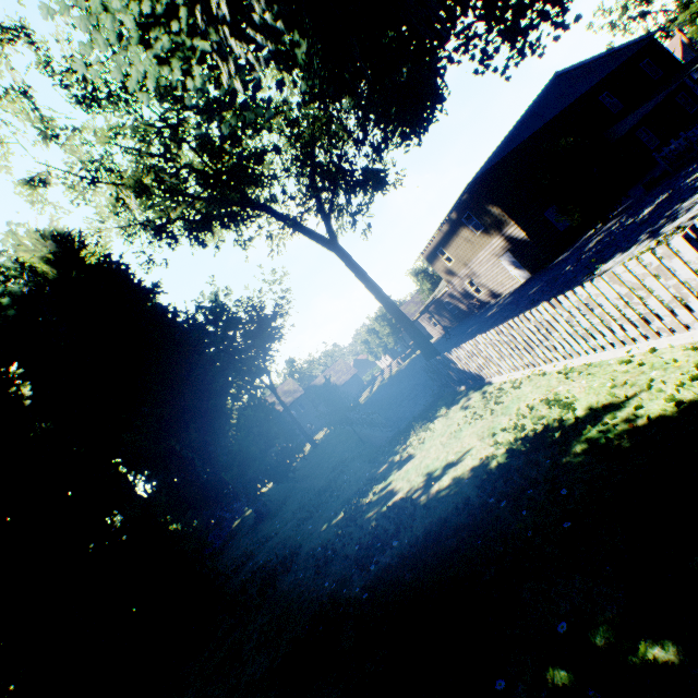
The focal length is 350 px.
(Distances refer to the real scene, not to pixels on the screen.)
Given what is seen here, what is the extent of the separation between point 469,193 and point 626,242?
12.8 metres

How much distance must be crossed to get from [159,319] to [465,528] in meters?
24.0

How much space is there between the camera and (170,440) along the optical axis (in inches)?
854

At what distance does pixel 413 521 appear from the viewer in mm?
6137

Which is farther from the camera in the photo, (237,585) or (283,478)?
(283,478)

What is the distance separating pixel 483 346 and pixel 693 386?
16.7 feet

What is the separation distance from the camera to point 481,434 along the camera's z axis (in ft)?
23.5

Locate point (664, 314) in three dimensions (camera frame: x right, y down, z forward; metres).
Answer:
(4.31, -0.47, 4.77)

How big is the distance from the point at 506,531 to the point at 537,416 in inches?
97.4

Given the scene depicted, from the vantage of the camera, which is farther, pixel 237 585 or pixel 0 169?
pixel 0 169

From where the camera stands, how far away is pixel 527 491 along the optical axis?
178 inches

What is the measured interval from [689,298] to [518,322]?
297 centimetres

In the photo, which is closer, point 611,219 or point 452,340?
point 611,219

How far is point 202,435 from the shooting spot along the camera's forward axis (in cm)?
2203

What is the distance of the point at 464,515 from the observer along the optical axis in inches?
202

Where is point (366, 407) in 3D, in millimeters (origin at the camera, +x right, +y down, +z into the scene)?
(1613, 5230, 31281)

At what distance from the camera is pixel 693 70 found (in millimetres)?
19047

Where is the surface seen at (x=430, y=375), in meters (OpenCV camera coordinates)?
(3.11, 1.02, 13.37)

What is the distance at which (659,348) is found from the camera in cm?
502

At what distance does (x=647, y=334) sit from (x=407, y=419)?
9391 millimetres

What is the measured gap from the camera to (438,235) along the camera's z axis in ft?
91.0

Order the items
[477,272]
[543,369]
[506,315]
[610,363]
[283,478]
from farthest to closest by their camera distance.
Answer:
[477,272], [283,478], [506,315], [543,369], [610,363]

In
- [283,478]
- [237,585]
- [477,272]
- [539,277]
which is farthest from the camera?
[477,272]
